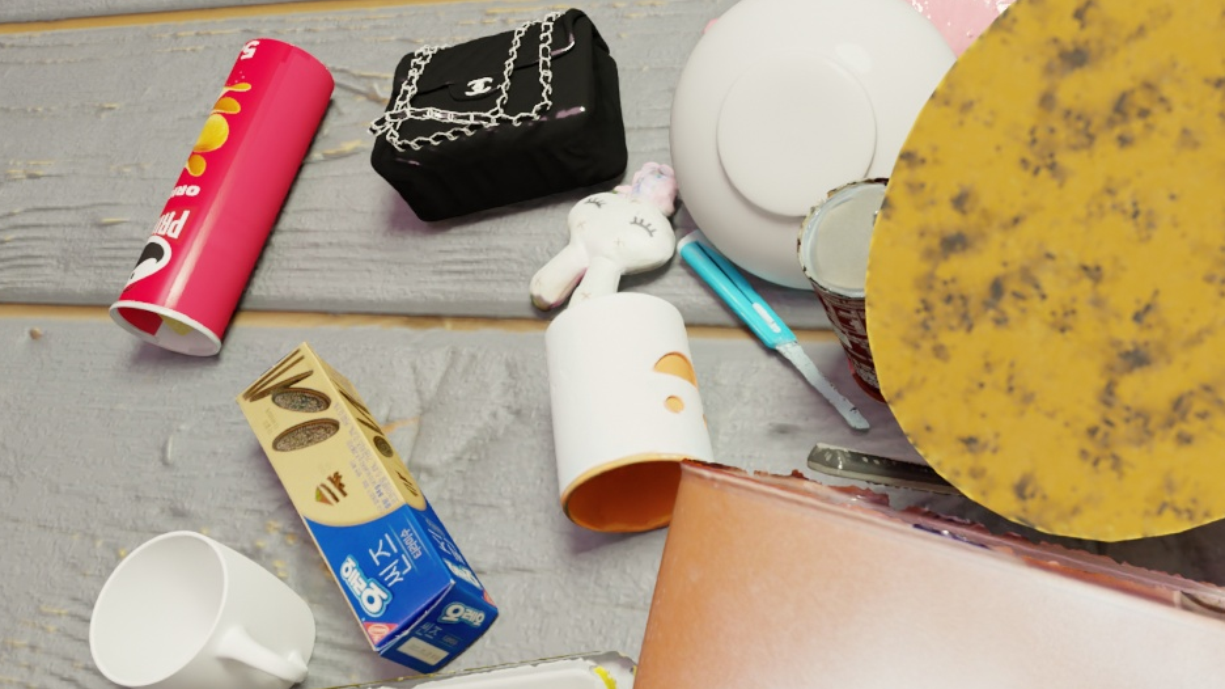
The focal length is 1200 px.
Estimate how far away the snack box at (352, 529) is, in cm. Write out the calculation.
Edge pixels: (268, 369), (453, 661)
True size ≈ 19.7 cm
Size in the image = √((453 - 268)² + (661 - 369)²) = 346 px
Depth = focal length · true size / size in the image = 1200 · 19.7 / 346 = 68.3 cm
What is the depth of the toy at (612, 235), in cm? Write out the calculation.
Edge pixels: (529, 285), (676, 202)
True size ≈ 10.4 cm
Size in the image = √((676 - 529)² + (285 - 202)²) = 169 px
Depth = focal length · true size / size in the image = 1200 · 10.4 / 169 = 73.8 cm
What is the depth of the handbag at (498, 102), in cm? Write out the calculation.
Edge pixels: (371, 151), (620, 92)
True size ≈ 16.6 cm
Size in the image = √((620 - 371)² + (151 - 92)²) = 256 px
Depth = focal length · true size / size in the image = 1200 · 16.6 / 256 = 77.8 cm
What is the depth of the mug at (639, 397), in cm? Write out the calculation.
Edge pixels: (616, 293), (642, 531)
True size ≈ 13.0 cm
Size in the image = √((642 - 616)² + (531 - 293)²) = 239 px
Depth = focal length · true size / size in the image = 1200 · 13.0 / 239 = 65.3 cm
